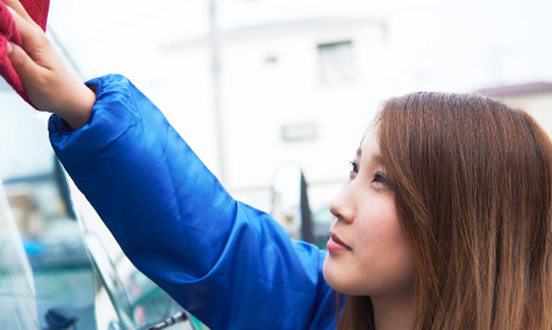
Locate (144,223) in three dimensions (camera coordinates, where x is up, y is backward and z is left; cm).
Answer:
(-9, -99, 21)

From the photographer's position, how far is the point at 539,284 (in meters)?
1.05

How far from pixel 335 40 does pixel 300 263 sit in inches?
667

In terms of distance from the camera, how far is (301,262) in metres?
1.25

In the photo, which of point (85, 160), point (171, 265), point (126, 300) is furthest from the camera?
point (126, 300)

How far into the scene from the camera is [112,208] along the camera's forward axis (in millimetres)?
957

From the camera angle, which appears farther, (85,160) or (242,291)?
(242,291)

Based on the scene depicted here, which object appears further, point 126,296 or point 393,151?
point 126,296

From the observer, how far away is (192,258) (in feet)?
3.46

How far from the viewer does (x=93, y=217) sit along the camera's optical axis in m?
1.29

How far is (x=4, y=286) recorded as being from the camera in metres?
0.92

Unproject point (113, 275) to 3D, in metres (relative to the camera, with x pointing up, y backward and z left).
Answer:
(-0.23, -1.29, 0.34)

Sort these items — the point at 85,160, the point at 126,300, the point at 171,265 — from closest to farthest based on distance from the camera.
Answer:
the point at 85,160 < the point at 171,265 < the point at 126,300

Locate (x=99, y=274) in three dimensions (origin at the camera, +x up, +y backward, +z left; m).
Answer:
(-0.21, -1.19, 0.34)

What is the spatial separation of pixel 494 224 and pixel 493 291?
0.10 m

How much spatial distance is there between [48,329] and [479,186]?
0.72 m

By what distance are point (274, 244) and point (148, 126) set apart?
1.23 ft

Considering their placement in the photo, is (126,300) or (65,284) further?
(126,300)

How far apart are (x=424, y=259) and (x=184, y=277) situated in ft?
1.29

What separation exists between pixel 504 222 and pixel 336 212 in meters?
0.26

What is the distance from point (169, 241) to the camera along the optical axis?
3.35ft

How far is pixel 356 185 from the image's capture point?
102 cm

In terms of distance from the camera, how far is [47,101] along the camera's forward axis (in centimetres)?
84
